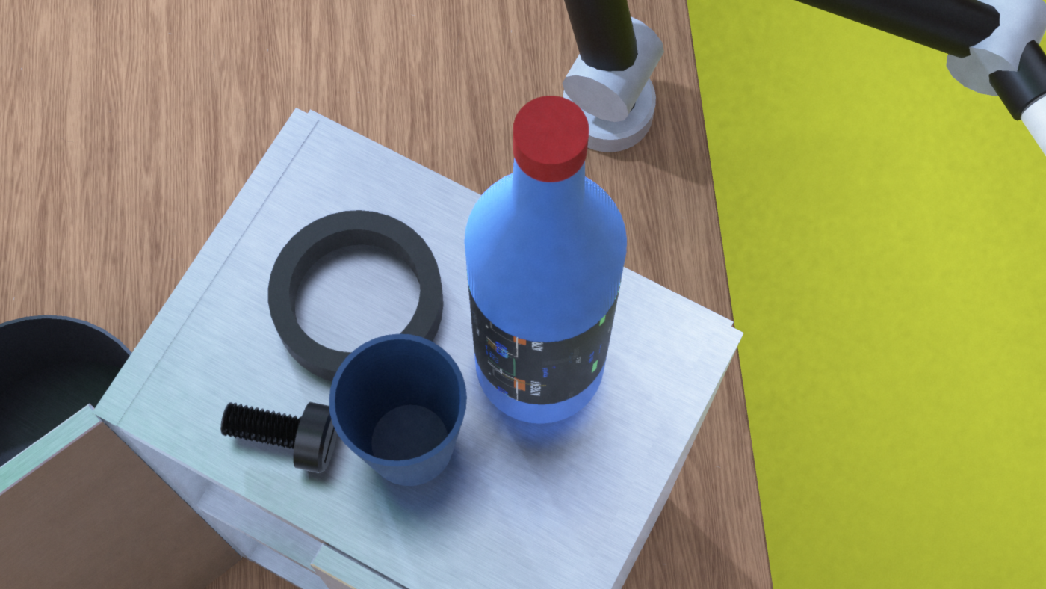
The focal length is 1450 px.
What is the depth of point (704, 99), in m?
2.386
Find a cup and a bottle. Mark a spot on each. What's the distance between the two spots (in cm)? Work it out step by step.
Cup: at (400, 406), depth ≈ 83.7 cm
Bottle: at (544, 270), depth ≈ 64.1 cm
Gap across the image ≈ 11.0 cm
Depth gap = 83.7 − 64.1 = 19.6 cm
Straight-line distance = √(gap across the image² + depth gap²) = √(11.0² + 19.6²) = 22.5 cm
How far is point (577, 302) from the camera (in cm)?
66.0
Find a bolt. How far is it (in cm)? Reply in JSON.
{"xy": [286, 432], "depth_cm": 80.9}
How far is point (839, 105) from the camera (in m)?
2.383
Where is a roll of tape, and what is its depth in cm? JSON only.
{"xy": [331, 240], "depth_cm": 86.0}
